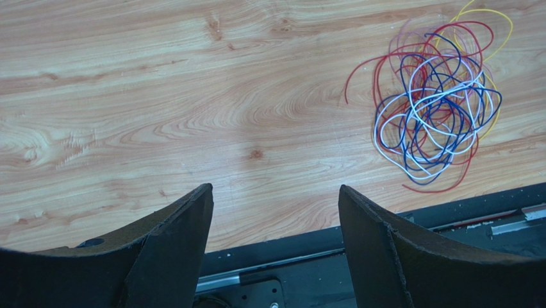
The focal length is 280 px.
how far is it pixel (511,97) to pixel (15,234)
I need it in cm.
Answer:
68.7 cm.
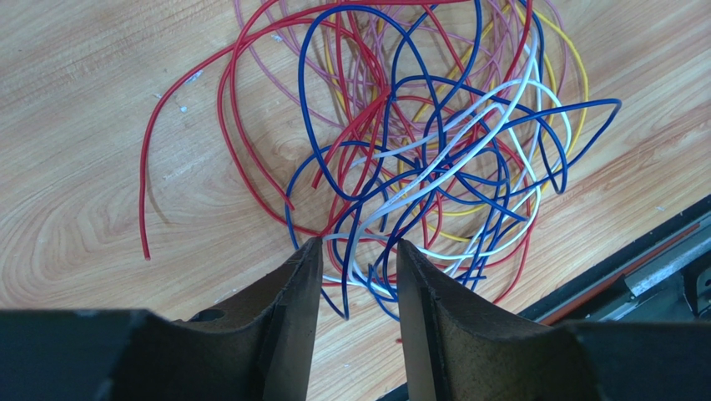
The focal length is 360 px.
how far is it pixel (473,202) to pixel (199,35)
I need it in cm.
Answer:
15.3 cm.
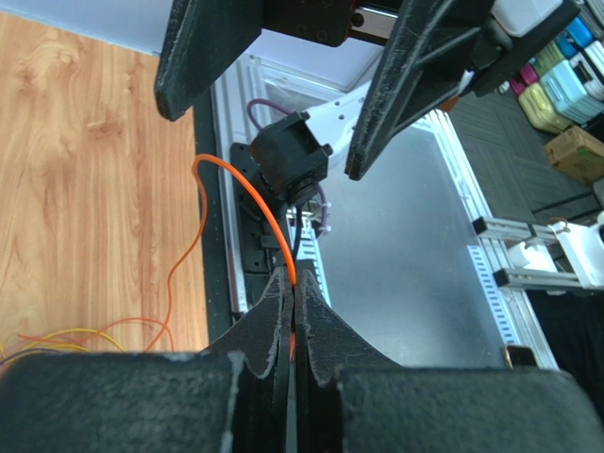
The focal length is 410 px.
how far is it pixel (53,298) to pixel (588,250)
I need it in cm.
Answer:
100.2 cm.
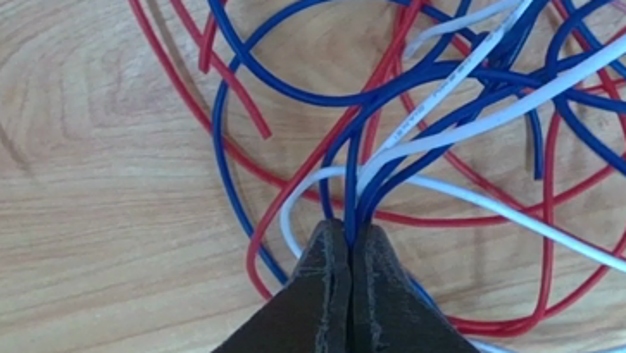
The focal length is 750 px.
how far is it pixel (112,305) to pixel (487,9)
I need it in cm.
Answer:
10.8 cm.
